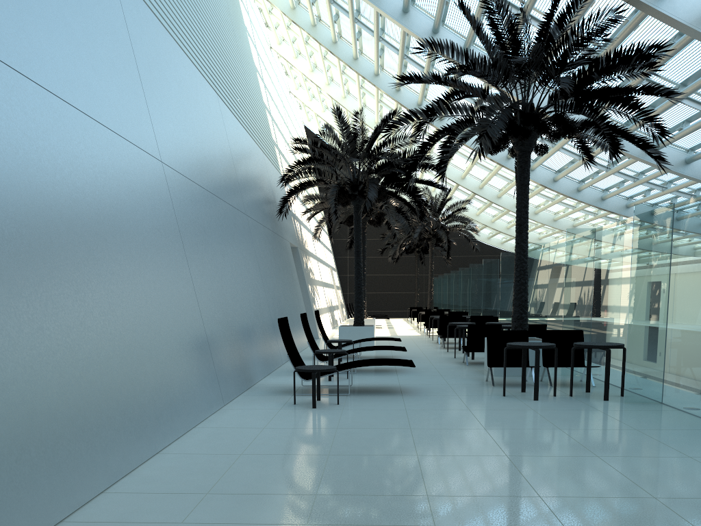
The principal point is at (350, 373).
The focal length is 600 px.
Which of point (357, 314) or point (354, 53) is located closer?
point (357, 314)

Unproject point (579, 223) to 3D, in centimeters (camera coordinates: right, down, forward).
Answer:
(1046, -687, 2726)

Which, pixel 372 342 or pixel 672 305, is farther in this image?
pixel 372 342

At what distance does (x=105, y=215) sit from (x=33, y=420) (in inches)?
101

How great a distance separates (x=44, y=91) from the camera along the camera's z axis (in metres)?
4.99

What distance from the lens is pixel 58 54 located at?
5417 millimetres

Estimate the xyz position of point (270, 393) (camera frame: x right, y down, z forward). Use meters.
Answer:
(-1.23, 0.30, 9.16)

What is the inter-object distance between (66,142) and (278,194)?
14.2 metres

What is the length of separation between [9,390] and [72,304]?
119cm

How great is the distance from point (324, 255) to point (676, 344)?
26570mm

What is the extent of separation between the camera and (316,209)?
2157 cm

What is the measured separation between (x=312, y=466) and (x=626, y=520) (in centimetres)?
250

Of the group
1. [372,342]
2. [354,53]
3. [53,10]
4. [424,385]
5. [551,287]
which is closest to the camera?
[53,10]

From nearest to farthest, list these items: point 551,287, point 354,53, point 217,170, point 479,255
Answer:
point 217,170 → point 551,287 → point 354,53 → point 479,255

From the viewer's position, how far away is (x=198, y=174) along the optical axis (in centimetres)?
948

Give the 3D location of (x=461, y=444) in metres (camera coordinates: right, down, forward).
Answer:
(1.11, 0.70, 5.94)

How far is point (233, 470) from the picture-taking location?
5085 mm

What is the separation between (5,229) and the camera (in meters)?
4.02

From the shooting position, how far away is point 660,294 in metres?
7.92

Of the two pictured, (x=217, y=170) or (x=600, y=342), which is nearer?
(x=600, y=342)

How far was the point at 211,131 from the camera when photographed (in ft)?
36.5

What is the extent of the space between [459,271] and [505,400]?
17057mm

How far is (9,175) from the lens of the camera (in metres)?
4.21
